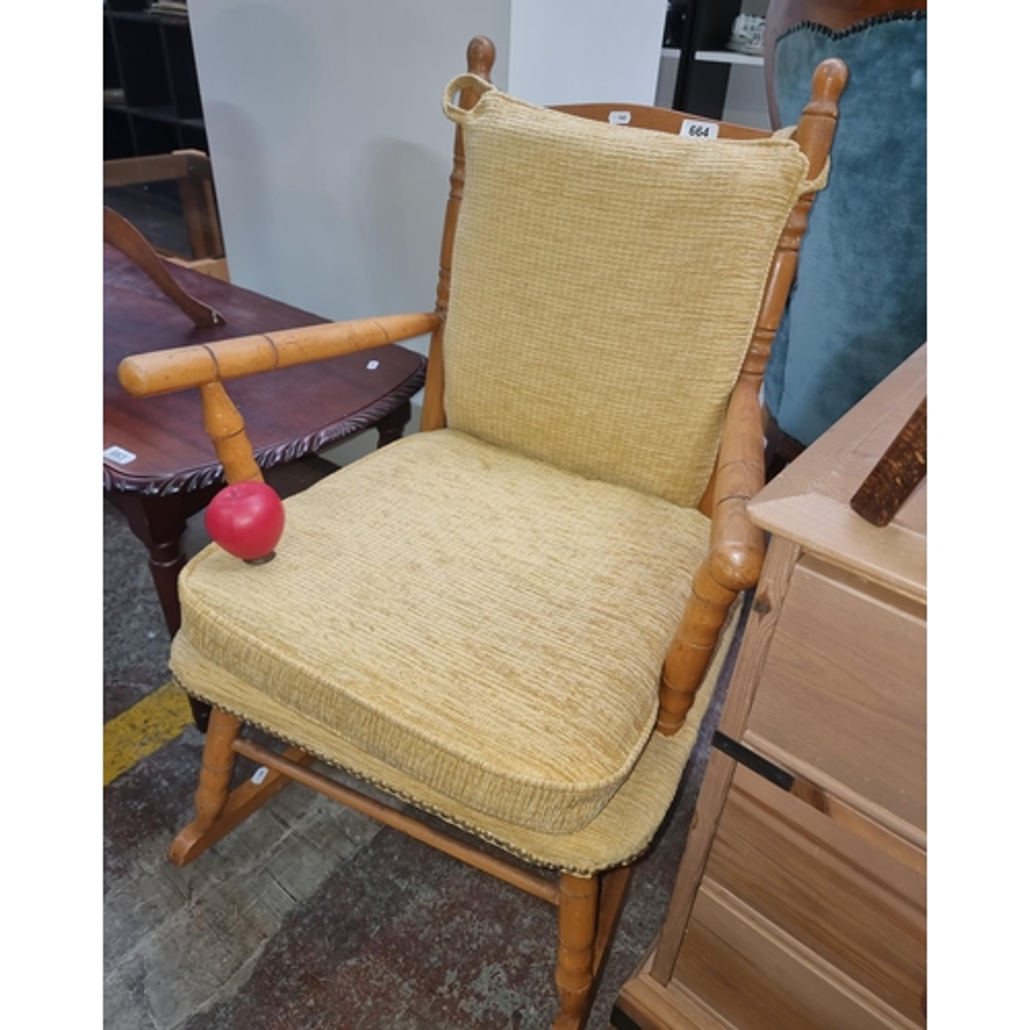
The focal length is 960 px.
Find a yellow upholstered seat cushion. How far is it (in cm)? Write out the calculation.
Pixel: (456, 625)
Opposite edges: (184, 616), (670, 633)
Span in the image = √((670 − 184)² + (633 − 616)²) = 486 px
Physical span ≈ 46.6 cm
Distance from the camera = focal length × physical span ÷ span in the image = 960 × 46.6 ÷ 486 = 92.0 cm
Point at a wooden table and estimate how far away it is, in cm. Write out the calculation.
Pixel: (268, 404)
Opposite edges: (104, 441), (417, 355)
Span in the image = √((417 − 104)² + (441 − 355)²) = 325 px
Physical span ≈ 43.2 cm
Distance from the camera = focal length × physical span ÷ span in the image = 960 × 43.2 ÷ 325 = 127.6 cm
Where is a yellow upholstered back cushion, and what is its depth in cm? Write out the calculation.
Pixel: (608, 291)
Opposite edges: (588, 472), (625, 130)
Span in the image = √((625 − 588)² + (472 − 130)²) = 344 px
Physical span ≈ 39.0 cm
Distance from the camera = focal length × physical span ÷ span in the image = 960 × 39.0 ÷ 344 = 108.8 cm
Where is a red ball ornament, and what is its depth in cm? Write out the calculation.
Pixel: (246, 520)
Opposite edges: (227, 487), (270, 559)
Span in the image = √((270 − 227)² + (559 − 487)²) = 84 px
Physical span ≈ 7.9 cm
Distance from the camera = focal length × physical span ÷ span in the image = 960 × 7.9 ÷ 84 = 90.3 cm
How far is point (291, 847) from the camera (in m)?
1.212
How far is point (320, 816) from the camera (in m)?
1.252
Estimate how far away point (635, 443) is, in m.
1.112
